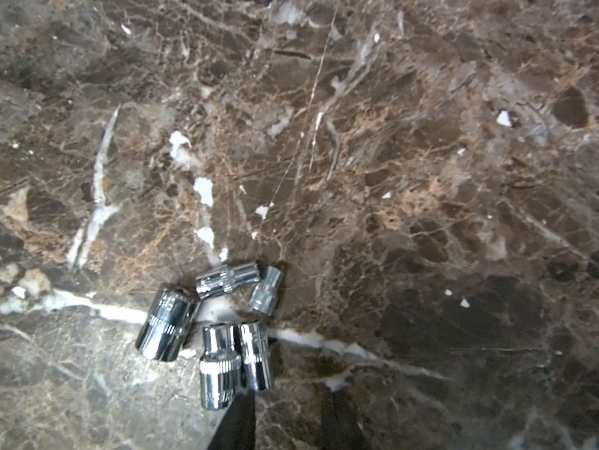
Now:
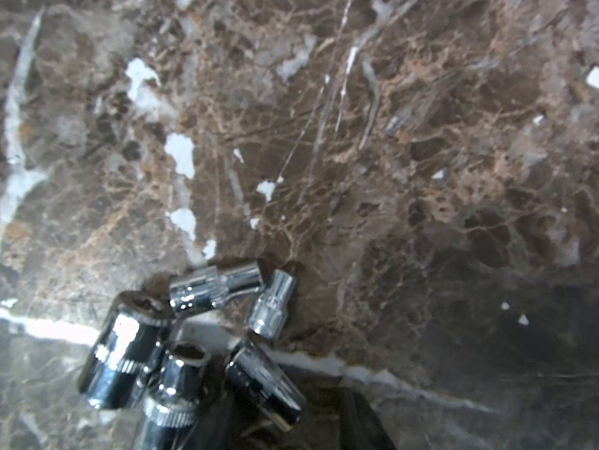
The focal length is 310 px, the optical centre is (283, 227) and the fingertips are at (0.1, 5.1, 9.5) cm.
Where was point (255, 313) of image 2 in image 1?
[254, 296]
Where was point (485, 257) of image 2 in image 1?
[429, 254]
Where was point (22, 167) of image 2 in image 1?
[103, 204]
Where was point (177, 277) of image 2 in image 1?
[201, 272]
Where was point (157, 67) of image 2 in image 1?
[189, 135]
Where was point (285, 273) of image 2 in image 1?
[276, 269]
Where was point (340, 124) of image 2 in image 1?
[312, 164]
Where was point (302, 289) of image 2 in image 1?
[289, 281]
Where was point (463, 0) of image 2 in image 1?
[396, 74]
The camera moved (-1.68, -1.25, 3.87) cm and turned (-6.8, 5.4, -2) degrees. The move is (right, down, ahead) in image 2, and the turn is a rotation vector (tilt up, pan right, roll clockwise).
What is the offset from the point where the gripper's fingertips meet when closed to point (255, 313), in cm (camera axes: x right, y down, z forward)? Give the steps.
Same point in image 1: (254, 296)
Lens distortion: small
With the camera's turn undone = (254, 296) rotated by (6.8, -5.4, 2) degrees = (223, 257)
Disparity in y = 257 - 313 = -56 px
Pixels from centre = 257 - 227 = 30 px
Depth = (focal length × move down - pixels from centre × move ahead) / disparity = (310 × (-1.25) - 30 × 3.87) / (-56) = (-387.5 - 116.1) / (-56) = -503.6 / (-56) = 9.0 cm
Right of the camera ≈ -0.8 cm
Down from the camera ≈ 2.3 cm
From the fingertips = (right, down, depth) - fingertips = (-0.8, 2.3, 9.0) - (0.1, 5.1, 9.5) = (-0.9, -2.8, -0.5) cm
Would the fingertips close on that exact spot? no
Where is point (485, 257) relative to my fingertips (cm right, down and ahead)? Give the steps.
Same point in image 1: (429, 254)
Lens distortion: small
With the camera's turn undone = (429, 254) rotated by (6.8, -5.4, 2) degrees = (394, 221)
Disparity in x = 394 - 485 = -91 px
Pixels from centre = 394 - 283 = 111 px
Depth = (focal length × move right - pixels from centre × move ahead) / disparity = (310 × (-1.68) - 111 × 3.87) / (-91) = (-520.8 - 429.57) / (-91) = -950.37 / (-91) = 10.4 cm
Right of the camera = (x - centre x) × depth / focal length = (485 - 283) × 10.4 / 310 = 6.8 cm
Down from the camera = (y - centre y) × depth / focal length = (257 - 227) × 10.4 / 310 = 1.0 cm
From the fingertips = (right, down, depth) - fingertips = (6.8, 1.0, 10.4) - (0.1, 5.1, 9.5) = (6.7, -4.1, 0.9) cm
Would the fingertips close on that exact spot? no
